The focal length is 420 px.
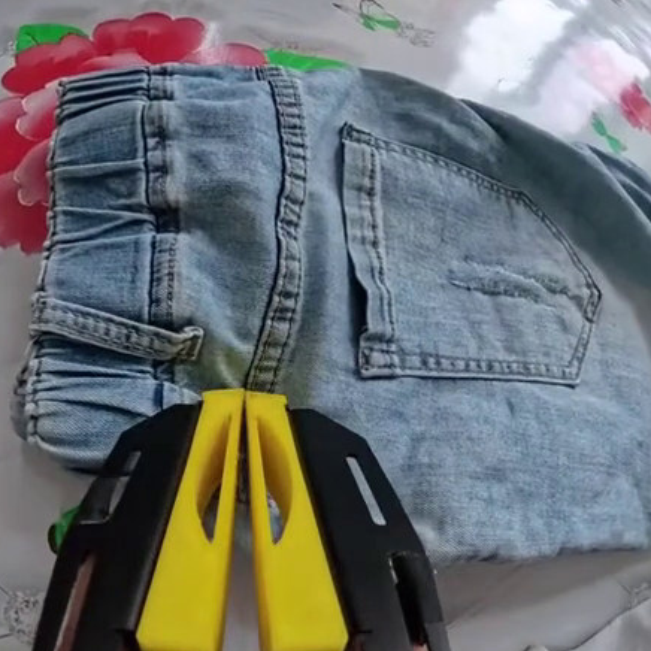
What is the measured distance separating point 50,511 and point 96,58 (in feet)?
0.83

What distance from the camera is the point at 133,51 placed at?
21.4 centimetres

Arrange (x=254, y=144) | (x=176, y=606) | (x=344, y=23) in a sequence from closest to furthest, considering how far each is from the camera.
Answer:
(x=176, y=606)
(x=254, y=144)
(x=344, y=23)

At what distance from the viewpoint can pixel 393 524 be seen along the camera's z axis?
0.260ft

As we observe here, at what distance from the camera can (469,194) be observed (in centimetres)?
23.0

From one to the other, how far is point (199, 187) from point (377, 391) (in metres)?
0.11

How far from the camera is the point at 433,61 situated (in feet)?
0.91

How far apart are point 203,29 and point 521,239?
0.23 meters

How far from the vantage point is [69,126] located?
0.490 feet

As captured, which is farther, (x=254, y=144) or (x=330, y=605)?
(x=254, y=144)

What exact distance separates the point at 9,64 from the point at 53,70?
3.6cm

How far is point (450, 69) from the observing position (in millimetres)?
281

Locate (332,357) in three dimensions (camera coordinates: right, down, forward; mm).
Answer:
(3, 13, 175)

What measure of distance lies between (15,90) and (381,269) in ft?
0.77

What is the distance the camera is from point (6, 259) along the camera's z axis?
163 millimetres

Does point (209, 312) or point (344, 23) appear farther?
point (344, 23)

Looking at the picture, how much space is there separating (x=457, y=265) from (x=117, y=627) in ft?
0.69

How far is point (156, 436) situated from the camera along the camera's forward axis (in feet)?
0.30

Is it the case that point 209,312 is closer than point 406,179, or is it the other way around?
point 209,312

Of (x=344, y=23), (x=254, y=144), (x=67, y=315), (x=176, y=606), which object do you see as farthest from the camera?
(x=344, y=23)

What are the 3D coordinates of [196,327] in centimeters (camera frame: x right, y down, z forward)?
(-4.6, 0.0, 14.7)

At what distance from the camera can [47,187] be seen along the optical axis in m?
0.18

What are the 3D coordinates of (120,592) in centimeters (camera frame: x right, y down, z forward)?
(-3.4, 4.5, 5.6)
